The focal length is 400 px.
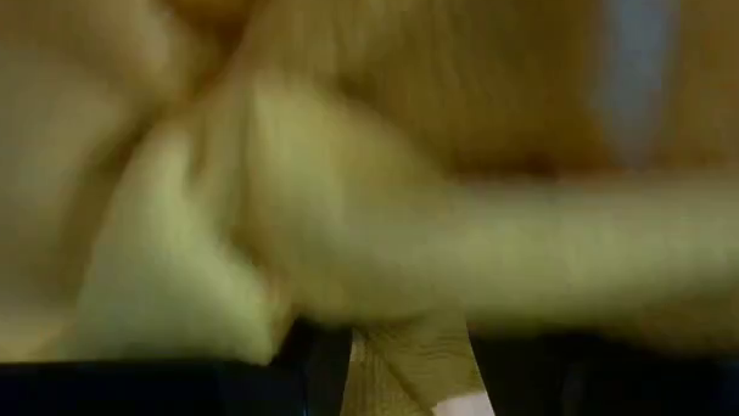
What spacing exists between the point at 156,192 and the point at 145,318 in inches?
0.80

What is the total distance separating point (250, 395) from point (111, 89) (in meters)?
0.07

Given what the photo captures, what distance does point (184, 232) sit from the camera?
0.213 feet

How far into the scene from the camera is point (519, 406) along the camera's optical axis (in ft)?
0.24

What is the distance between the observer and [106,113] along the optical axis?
81 millimetres

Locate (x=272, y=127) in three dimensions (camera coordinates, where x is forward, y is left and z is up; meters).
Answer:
(0.069, 0.017, 0.014)

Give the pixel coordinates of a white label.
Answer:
(459, 410)

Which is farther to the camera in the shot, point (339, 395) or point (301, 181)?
point (339, 395)

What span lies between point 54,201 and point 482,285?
0.09 m

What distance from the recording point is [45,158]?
8.1 centimetres

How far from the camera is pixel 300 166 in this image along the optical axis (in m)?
0.07

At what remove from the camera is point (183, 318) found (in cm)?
6.1

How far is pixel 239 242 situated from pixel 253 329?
15mm

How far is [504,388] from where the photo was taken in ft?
0.26

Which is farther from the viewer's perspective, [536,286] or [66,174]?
[66,174]

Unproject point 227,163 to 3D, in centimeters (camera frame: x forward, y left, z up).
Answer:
(6.9, 2.5, 0.8)

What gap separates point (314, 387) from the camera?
6.5 centimetres
